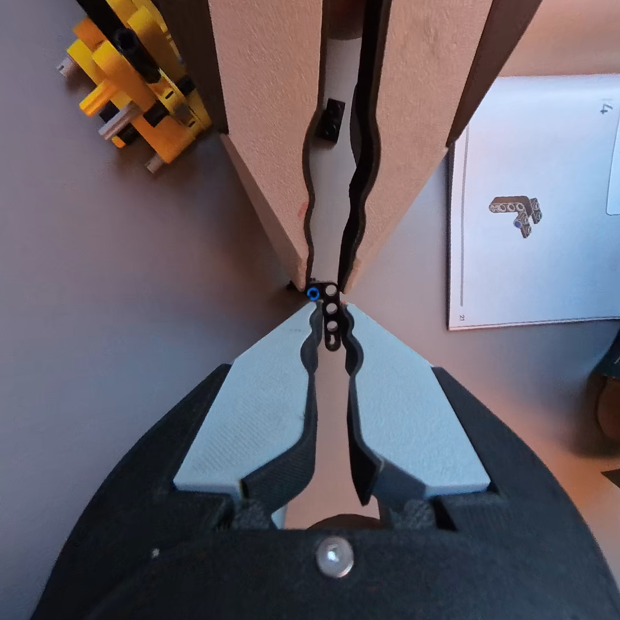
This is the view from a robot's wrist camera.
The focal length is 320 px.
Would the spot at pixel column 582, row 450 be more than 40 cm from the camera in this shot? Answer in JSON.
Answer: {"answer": false}
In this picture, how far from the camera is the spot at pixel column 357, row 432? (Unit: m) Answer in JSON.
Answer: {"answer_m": 0.072}
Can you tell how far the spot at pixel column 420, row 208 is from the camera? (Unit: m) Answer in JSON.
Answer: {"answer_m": 0.163}
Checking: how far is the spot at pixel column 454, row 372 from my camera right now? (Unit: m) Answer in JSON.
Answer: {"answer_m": 0.169}
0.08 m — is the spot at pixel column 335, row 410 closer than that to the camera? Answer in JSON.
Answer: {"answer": false}
